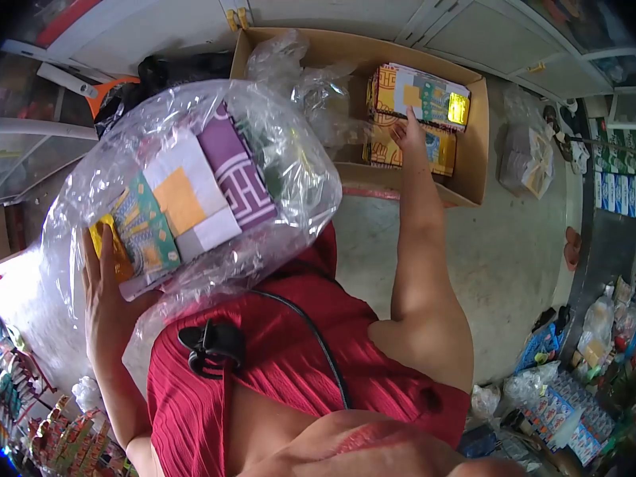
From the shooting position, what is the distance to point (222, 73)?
0.511m

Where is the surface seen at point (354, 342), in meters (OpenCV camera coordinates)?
(0.030, 0.087, 0.191)

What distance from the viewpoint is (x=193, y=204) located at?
23.0 cm

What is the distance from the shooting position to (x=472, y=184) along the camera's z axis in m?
0.595

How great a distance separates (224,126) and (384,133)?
57.3 centimetres

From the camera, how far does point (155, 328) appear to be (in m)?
0.222

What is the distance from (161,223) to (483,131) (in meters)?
0.785

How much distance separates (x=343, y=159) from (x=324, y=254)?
16.28 inches

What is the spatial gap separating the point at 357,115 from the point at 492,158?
63.2 centimetres

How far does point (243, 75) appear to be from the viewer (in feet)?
1.682

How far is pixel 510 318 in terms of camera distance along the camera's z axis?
101.6cm

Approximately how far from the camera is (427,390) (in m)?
0.143

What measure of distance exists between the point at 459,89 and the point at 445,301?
69.6 cm

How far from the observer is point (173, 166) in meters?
0.221

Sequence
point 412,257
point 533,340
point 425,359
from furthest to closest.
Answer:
point 533,340 → point 412,257 → point 425,359

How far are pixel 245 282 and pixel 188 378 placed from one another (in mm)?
120

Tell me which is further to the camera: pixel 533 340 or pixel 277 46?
pixel 533 340

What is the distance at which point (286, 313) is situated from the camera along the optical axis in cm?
22.2

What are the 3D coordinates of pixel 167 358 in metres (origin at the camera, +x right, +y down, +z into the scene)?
(-0.147, 0.115, 0.184)

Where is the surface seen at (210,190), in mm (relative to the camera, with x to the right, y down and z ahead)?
(-106, -47, 222)

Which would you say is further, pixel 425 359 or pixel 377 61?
pixel 377 61

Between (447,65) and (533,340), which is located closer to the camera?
(447,65)

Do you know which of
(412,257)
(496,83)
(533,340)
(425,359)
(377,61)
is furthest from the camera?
(533,340)
